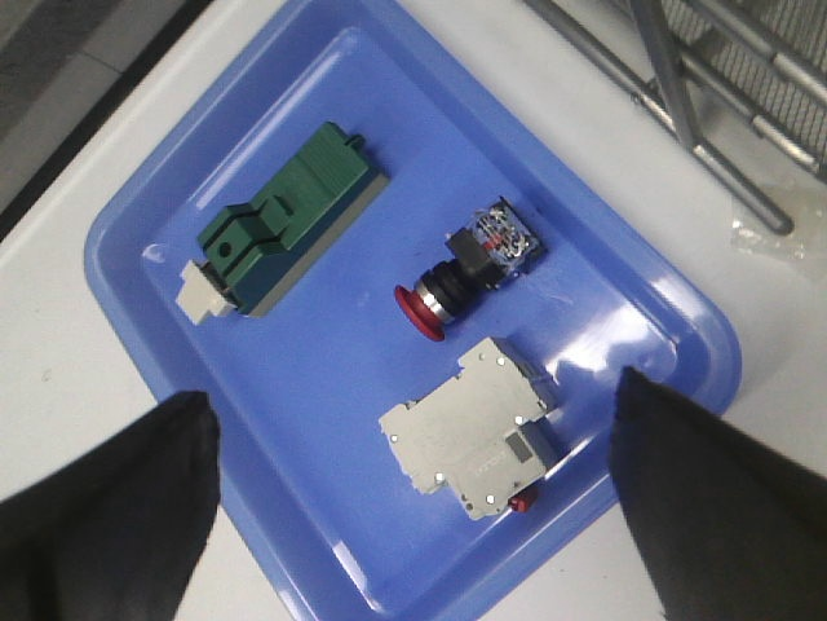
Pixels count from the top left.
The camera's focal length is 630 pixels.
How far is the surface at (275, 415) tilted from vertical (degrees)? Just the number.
89
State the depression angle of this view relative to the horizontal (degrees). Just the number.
68
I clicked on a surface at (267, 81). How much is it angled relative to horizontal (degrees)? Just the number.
69
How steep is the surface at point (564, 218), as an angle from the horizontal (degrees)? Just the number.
67
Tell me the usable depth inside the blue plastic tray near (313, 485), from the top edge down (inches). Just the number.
1.2
